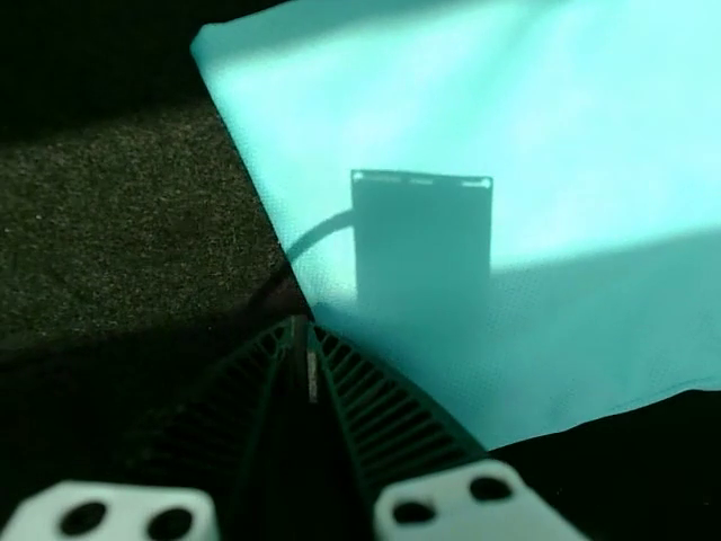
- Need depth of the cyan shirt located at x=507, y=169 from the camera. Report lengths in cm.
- 14.7 cm
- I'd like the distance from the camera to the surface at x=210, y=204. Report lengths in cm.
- 16.3 cm
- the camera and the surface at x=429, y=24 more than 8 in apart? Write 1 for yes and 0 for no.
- 0
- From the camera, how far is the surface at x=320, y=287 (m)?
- 0.157 m
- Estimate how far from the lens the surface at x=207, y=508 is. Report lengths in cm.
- 7.0 cm
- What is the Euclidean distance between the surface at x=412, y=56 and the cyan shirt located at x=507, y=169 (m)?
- 0.041 m
